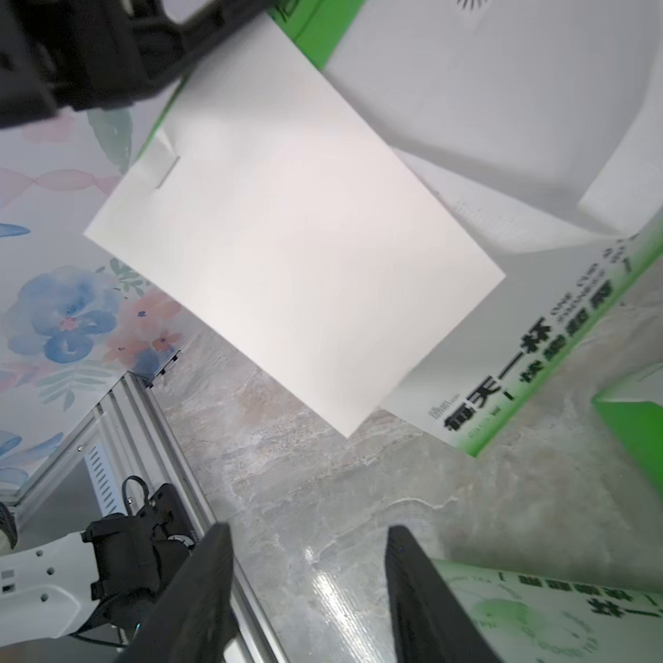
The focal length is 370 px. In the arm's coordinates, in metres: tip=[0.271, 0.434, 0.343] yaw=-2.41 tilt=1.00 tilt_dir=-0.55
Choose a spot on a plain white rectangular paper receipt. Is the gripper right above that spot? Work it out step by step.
Plain white rectangular paper receipt: pixel (292, 230)
Going straight down, the gripper lands at: (452, 539)
Offset right in the image ~ -0.011 m
Offset up in the image ~ 0.099 m
Image right, in the arm's axes = (cos(yaw), sin(yaw)) = (cos(-2.41), sin(-2.41)) = (-0.744, -0.668)
Image up, in the arm's axes = (-sin(yaw), cos(yaw)) = (0.668, -0.744)
Move = offset right * image right + offset up * image up = -0.011 * (-0.744, -0.668) + 0.099 * (0.668, -0.744) = (0.074, -0.066) m
Goal = tip + move = (0.271, 0.434) + (0.074, -0.066) = (0.345, 0.368) m
Length of the move = sqrt(0.074**2 + (-0.066)**2) = 0.099 m
Lined up (within 0.02 m)? 0.099 >= 0.02, so no
